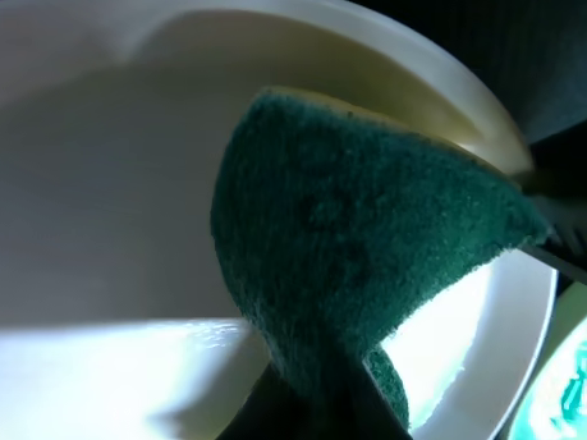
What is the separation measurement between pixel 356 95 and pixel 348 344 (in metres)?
0.06

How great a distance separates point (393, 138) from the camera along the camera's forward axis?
7.8 cm

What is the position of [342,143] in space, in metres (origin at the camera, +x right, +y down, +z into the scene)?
(0.009, -0.014, 0.076)

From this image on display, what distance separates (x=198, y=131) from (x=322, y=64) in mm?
30

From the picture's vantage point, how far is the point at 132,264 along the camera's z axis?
0.329 feet

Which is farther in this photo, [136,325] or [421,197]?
[136,325]

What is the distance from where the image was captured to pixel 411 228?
0.08 m

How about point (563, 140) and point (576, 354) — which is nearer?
point (563, 140)

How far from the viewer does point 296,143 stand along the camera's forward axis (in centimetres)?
7.8

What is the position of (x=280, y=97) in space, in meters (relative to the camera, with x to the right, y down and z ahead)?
(-0.002, -0.024, 0.081)

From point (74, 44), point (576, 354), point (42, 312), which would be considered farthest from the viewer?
point (576, 354)

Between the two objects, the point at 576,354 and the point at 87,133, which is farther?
the point at 576,354

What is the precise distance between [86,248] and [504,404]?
0.14 metres

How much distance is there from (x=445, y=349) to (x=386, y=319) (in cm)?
7.1

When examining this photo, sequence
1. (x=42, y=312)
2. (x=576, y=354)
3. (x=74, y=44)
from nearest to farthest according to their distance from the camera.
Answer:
(x=74, y=44) → (x=42, y=312) → (x=576, y=354)

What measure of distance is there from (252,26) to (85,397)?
10.2 centimetres

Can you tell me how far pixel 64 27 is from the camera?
0.07m

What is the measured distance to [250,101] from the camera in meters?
0.09

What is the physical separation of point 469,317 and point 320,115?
91 mm

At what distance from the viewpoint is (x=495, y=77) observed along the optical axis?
111 millimetres

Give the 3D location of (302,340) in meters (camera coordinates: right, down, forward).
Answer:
(0.002, 0.021, 0.074)

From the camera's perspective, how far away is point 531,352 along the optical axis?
0.13 metres

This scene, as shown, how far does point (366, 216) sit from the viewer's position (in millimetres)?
76
